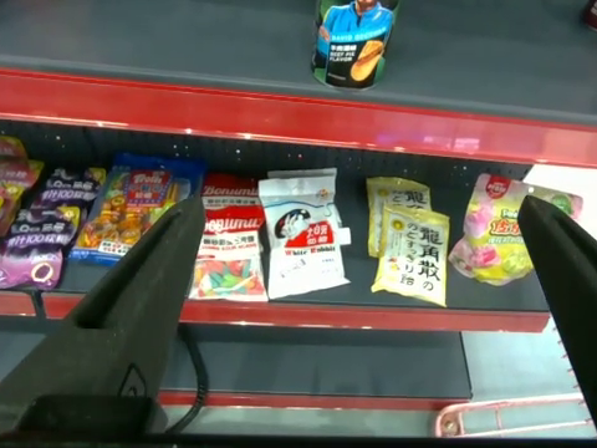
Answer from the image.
* **point (296, 349) distance from lens (centimetres):** 102.8
* **less depth (point (122, 102) vs point (495, 253)):** point (122, 102)
* **foreground pick, point (500, 296) vs point (276, 88):** point (276, 88)
* **straight-line distance point (500, 296) to point (296, 349) (centimetres):** 51.9
